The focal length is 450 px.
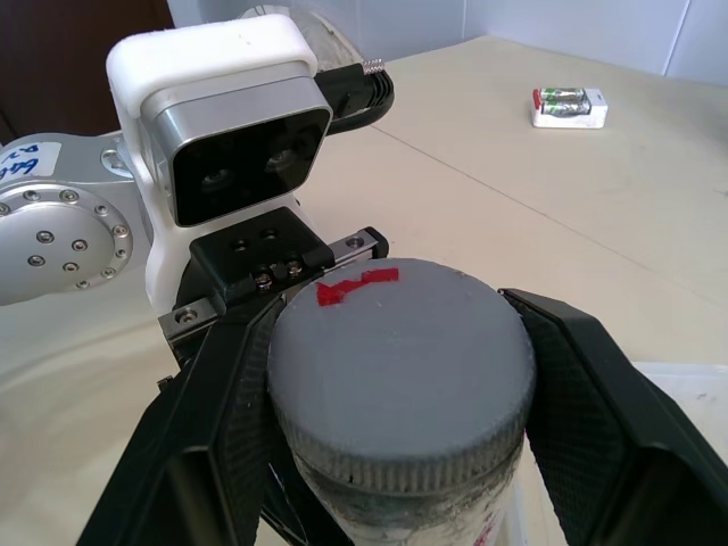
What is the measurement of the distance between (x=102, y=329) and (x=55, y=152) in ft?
0.47

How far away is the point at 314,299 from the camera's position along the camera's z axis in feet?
0.30

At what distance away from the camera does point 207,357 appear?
0.237 ft

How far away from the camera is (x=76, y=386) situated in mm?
250

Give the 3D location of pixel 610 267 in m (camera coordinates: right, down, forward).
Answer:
(0.166, -0.003, 0.297)

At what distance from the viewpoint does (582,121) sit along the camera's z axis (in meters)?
0.47

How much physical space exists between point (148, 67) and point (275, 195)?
0.05 meters

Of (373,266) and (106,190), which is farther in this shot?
(106,190)

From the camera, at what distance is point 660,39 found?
1.910 ft

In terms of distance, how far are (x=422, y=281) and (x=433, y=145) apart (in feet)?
1.33

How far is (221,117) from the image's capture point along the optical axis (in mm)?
97

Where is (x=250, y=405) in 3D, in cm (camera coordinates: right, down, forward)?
(-1.7, 2.1, 7.2)

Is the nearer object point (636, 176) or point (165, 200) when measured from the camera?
point (165, 200)

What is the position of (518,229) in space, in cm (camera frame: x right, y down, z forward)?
(12.0, -3.3, 34.1)

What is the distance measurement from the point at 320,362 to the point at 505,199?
1.091ft

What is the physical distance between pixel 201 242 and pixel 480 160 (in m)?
0.35

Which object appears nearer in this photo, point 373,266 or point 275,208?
point 373,266

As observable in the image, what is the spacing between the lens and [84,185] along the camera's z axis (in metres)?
0.17

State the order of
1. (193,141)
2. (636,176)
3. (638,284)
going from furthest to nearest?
(636,176) > (638,284) > (193,141)

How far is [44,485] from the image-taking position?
0.21 meters

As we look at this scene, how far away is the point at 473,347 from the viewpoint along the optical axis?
0.08 metres

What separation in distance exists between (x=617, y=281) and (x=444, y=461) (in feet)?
0.89

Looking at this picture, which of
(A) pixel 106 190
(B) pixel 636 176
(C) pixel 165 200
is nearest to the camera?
(C) pixel 165 200
